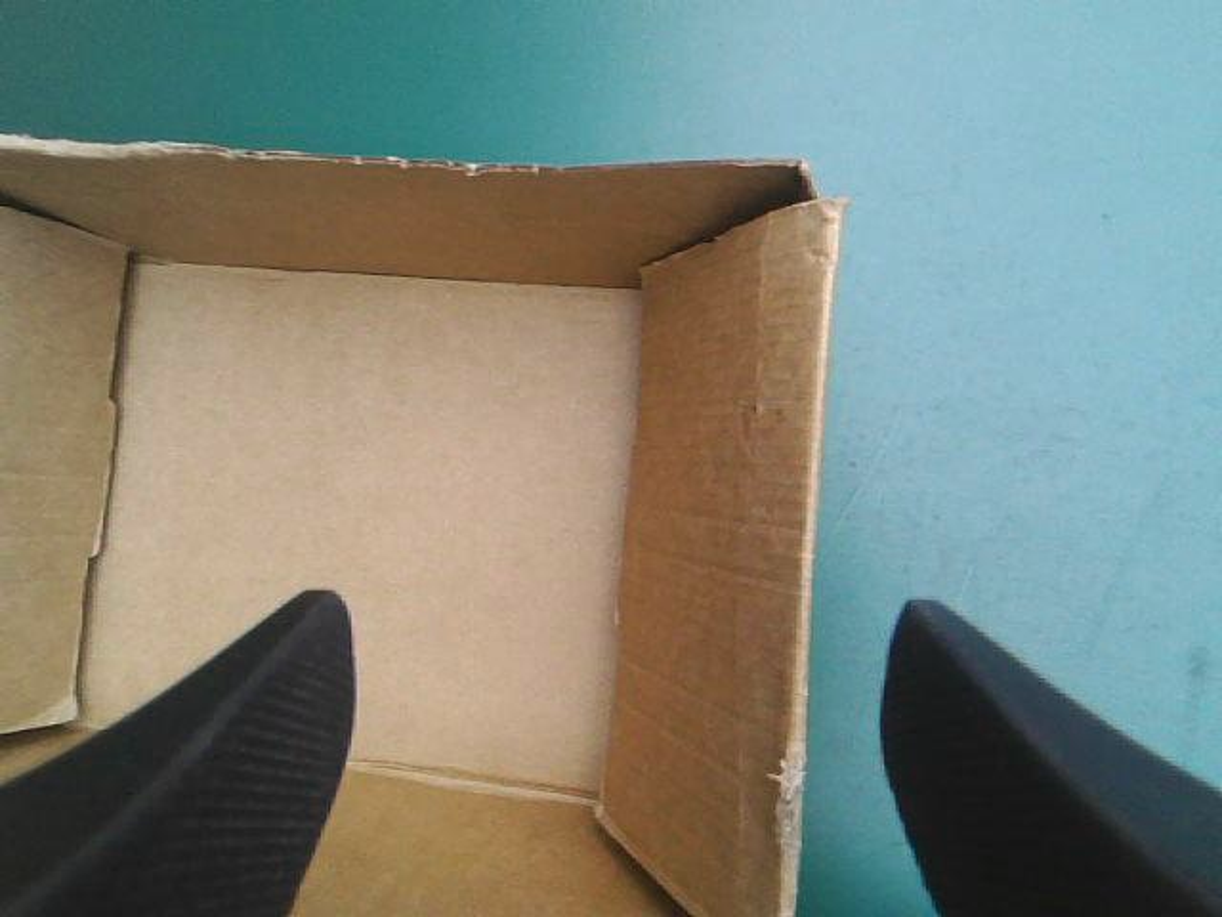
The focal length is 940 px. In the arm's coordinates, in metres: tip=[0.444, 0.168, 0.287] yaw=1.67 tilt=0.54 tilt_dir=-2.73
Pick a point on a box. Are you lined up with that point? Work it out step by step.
Box: at (493, 402)
Spot straight below the gripper: (699, 609)
Error right in the image ≈ -0.079 m
Error up in the image ≈ 0.066 m
Image right, in the arm's axes = (cos(yaw), sin(yaw)) = (cos(1.67), sin(1.67)) = (-0.099, 0.995)
Image up, in the arm's axes = (-sin(yaw), cos(yaw)) = (-0.995, -0.099)
Move = error right × image right + error up × image up = -0.079 × (-0.099, 0.995) + 0.066 × (-0.995, -0.099) = (-0.058, -0.085) m
Target = tip + move = (0.444, 0.168) + (-0.058, -0.085) = (0.386, 0.083) m
Distance to move = √((-0.058)² + (-0.085)²) = 0.103 m
Lined up (within 0.02 m)? 0.103 ≥ 0.02, so no
